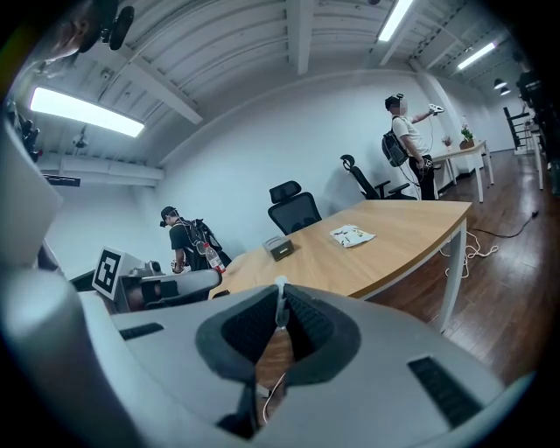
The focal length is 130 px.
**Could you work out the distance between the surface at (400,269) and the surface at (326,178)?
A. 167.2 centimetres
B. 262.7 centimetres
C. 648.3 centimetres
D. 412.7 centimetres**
A. 167.2 centimetres

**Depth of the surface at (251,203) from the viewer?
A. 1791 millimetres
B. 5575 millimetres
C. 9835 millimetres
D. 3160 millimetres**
A. 1791 millimetres

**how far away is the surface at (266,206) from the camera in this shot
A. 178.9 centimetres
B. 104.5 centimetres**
A. 178.9 centimetres

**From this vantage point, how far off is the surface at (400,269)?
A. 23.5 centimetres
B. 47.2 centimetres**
A. 23.5 centimetres

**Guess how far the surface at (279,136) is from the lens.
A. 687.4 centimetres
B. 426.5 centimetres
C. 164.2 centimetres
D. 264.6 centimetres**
C. 164.2 centimetres

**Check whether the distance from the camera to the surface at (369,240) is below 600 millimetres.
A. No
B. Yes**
B. Yes

